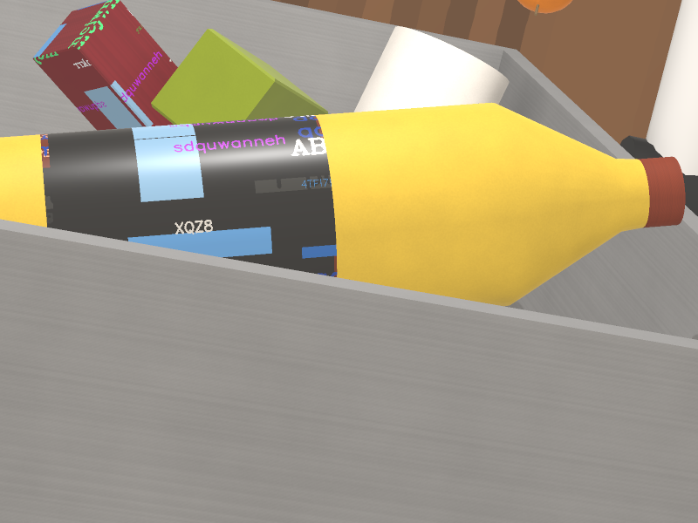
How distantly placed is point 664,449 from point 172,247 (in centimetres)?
21.0

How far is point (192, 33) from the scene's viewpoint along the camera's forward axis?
1292mm

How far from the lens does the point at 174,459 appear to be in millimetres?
742

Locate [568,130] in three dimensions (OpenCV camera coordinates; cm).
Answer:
(12.4, -7.4, 116.1)

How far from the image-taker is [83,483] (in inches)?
29.13

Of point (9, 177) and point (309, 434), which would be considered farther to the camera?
point (9, 177)

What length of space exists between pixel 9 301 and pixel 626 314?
396 mm

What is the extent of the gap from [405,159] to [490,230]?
0.149 ft

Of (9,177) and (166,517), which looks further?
(9,177)

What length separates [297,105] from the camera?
3.595ft

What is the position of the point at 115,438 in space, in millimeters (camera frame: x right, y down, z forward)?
(-84, 64, 736)

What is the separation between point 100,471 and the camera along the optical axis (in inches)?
29.11

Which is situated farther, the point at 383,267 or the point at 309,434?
the point at 383,267

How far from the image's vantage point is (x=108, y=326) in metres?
0.723

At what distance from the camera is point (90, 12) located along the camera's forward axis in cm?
111.2

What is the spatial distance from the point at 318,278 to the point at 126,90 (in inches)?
15.48

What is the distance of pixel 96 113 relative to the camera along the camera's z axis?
1127mm
